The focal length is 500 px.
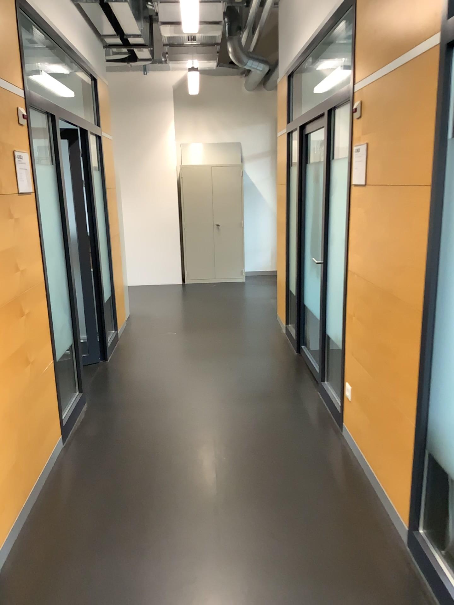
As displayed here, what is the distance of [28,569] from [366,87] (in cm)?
274

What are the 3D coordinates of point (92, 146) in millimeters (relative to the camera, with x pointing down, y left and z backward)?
(-1292, 1157, -4363)

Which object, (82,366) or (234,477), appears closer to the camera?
(234,477)

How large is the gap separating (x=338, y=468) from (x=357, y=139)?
1.83 m

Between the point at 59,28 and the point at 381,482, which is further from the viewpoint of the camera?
the point at 59,28

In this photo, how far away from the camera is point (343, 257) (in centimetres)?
315

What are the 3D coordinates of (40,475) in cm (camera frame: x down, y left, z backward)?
(96, 99, -269)

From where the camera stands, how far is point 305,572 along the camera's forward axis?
2115 mm

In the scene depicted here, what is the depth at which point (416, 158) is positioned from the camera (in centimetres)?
201

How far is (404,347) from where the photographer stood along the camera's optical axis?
2.20 meters

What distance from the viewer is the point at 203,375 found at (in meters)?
4.28

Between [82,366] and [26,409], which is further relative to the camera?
[82,366]

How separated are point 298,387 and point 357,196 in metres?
1.75

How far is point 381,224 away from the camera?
2459 mm

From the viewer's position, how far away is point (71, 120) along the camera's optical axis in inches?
148

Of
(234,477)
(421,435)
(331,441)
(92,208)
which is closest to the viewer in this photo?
(421,435)

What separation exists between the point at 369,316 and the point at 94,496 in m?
1.74

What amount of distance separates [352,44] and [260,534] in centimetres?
261

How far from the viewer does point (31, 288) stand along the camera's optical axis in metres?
2.59

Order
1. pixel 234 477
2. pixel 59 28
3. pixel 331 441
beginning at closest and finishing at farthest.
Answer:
pixel 234 477
pixel 331 441
pixel 59 28

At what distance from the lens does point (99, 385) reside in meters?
4.12

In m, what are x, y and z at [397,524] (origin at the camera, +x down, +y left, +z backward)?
(1.07, -0.80, -2.36)

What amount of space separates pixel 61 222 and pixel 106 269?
1.17m
